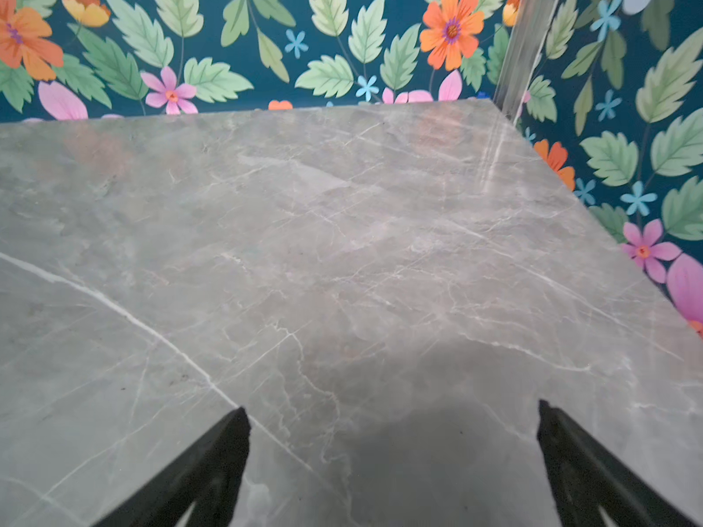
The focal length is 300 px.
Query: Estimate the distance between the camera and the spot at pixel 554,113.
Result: Around 0.358 m
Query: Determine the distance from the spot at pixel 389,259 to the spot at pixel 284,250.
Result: Around 0.084 m
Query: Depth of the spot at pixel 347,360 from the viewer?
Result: Around 0.188 m
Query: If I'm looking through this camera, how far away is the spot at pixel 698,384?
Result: Around 0.156 m
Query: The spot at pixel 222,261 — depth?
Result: Around 0.244 m
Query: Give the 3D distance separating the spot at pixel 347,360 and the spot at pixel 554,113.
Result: Around 0.406 m
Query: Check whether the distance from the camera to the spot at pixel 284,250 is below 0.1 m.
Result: No
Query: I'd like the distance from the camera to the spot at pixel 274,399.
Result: Around 0.179 m
